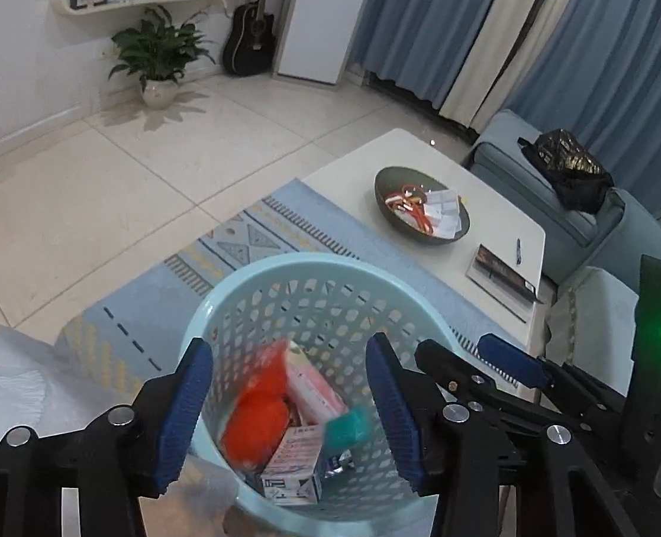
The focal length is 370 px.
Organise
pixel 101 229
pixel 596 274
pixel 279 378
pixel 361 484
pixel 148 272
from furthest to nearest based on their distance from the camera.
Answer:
pixel 596 274 → pixel 101 229 → pixel 148 272 → pixel 279 378 → pixel 361 484

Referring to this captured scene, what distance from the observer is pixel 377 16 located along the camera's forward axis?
2135mm

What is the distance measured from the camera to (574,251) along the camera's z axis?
1408 mm

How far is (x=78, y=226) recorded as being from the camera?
1008mm

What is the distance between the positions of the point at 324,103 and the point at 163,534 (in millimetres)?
2362

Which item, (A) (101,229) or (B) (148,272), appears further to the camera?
(A) (101,229)

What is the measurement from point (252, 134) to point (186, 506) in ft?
5.728

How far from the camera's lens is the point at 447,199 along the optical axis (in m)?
0.926

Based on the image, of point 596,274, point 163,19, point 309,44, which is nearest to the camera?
point 596,274

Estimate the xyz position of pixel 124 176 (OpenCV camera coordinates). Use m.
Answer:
(-0.795, -0.357, 1.220)

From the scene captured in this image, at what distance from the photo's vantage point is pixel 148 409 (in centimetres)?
8.0

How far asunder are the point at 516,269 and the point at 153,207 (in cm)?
119.6

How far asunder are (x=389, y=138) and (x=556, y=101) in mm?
1636

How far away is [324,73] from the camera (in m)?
2.269

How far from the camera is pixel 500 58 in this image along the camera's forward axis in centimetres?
190.2

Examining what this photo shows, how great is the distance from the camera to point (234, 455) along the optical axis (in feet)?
1.074

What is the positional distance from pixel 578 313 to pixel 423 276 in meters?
0.866

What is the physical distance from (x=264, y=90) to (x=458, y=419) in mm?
2322

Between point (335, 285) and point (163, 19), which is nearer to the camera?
point (335, 285)

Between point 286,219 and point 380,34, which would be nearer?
point 286,219

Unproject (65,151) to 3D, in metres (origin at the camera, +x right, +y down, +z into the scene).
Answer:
(-1.118, -0.497, 1.193)

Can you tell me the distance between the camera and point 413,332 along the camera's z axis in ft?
1.232

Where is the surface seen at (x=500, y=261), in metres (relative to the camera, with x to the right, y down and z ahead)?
(0.456, -0.016, 0.900)
